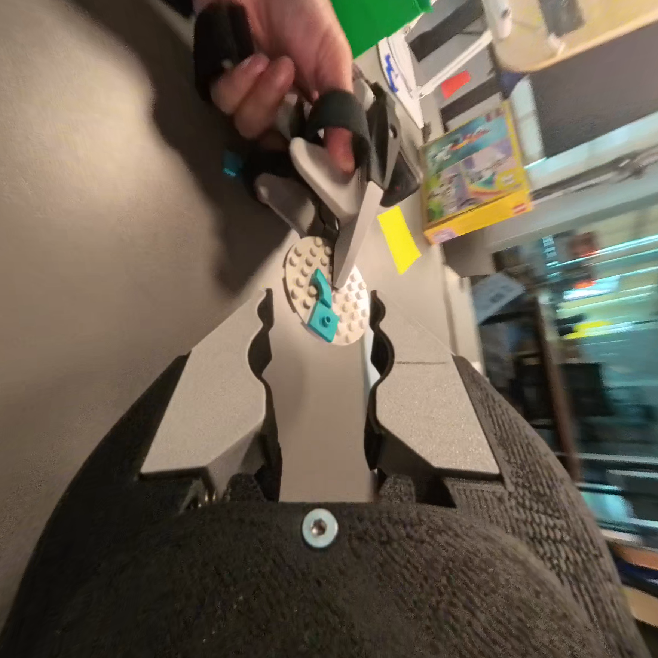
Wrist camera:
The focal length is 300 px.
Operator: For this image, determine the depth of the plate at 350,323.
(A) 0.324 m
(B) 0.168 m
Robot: B
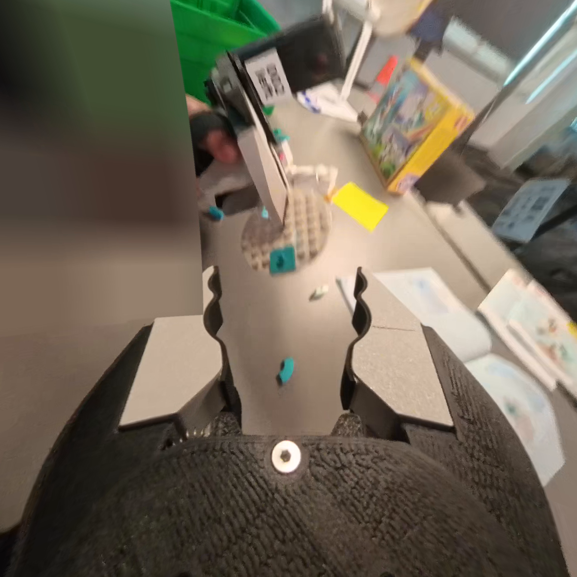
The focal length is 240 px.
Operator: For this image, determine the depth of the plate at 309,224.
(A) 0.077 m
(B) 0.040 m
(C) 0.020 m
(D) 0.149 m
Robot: D
